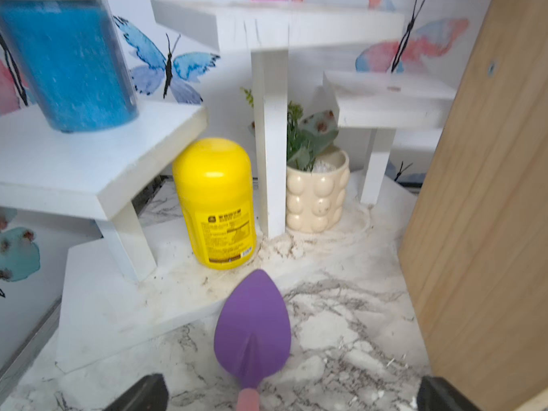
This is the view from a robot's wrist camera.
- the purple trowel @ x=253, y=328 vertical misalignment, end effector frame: Down by 9.8 cm
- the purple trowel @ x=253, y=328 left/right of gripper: Left
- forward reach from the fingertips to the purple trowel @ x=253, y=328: 12.7 cm
